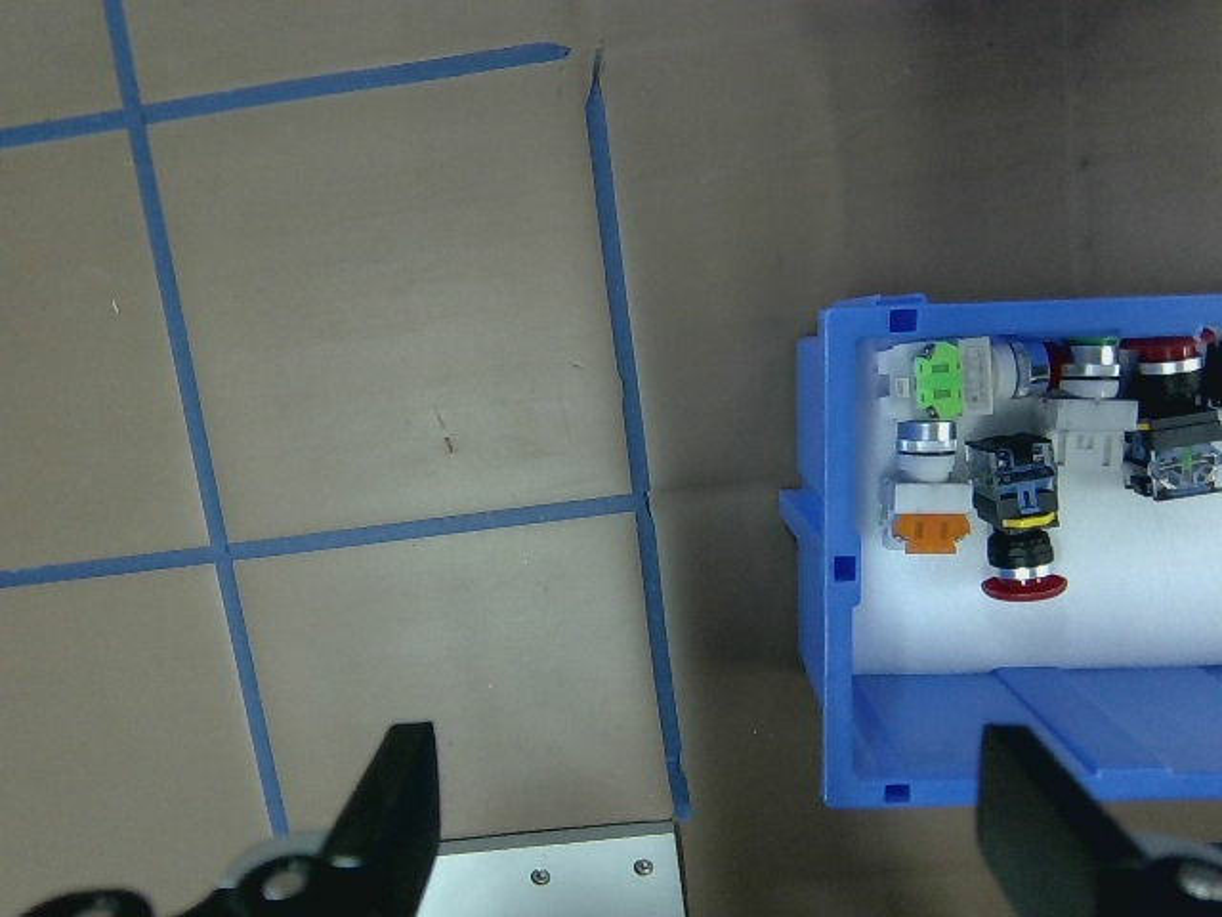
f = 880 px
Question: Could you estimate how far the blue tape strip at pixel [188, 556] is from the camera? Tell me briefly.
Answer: Close to 50.0 cm.

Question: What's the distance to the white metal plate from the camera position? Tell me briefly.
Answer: It's about 51.0 cm away.

